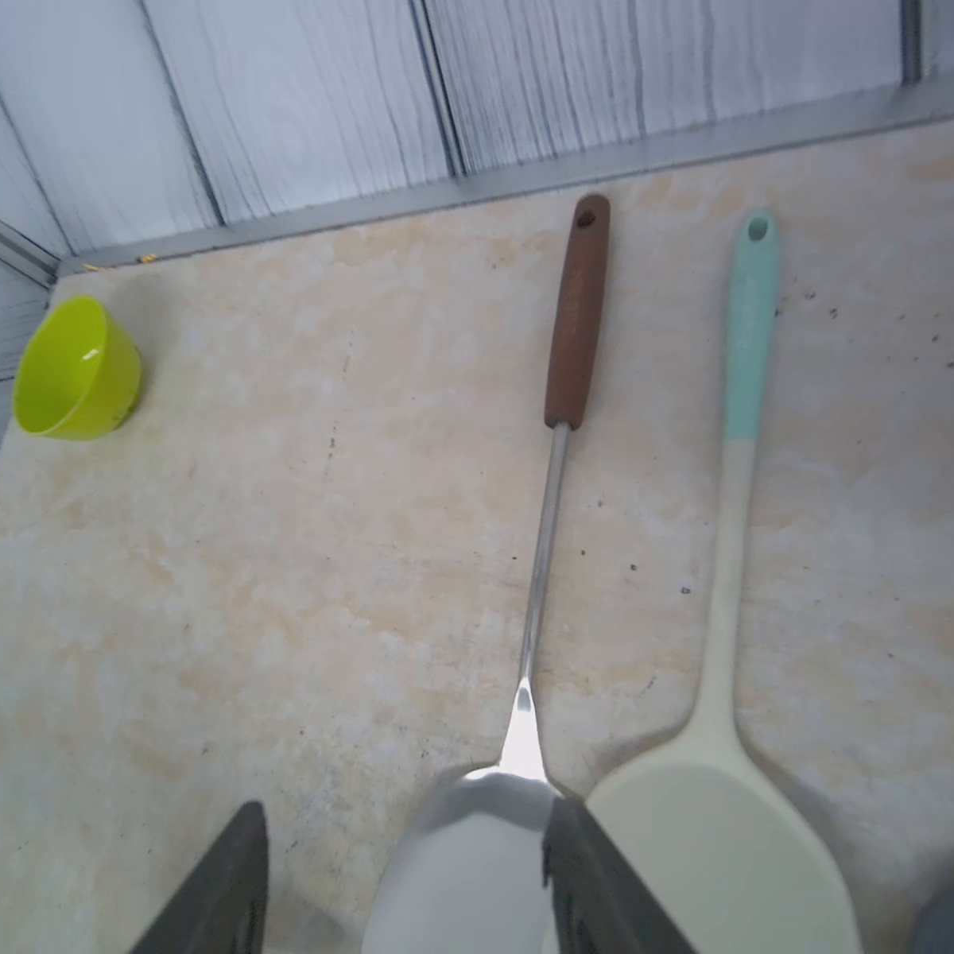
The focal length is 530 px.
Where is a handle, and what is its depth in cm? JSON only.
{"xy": [579, 312], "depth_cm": 26.6}
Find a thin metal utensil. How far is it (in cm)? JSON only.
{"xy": [462, 896], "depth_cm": 24.2}
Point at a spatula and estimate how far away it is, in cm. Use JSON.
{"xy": [727, 856], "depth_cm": 19.9}
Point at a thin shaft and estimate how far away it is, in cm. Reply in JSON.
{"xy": [558, 445], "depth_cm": 26.7}
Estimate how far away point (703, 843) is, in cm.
20.4
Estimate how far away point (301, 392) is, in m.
0.36
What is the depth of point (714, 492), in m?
0.23
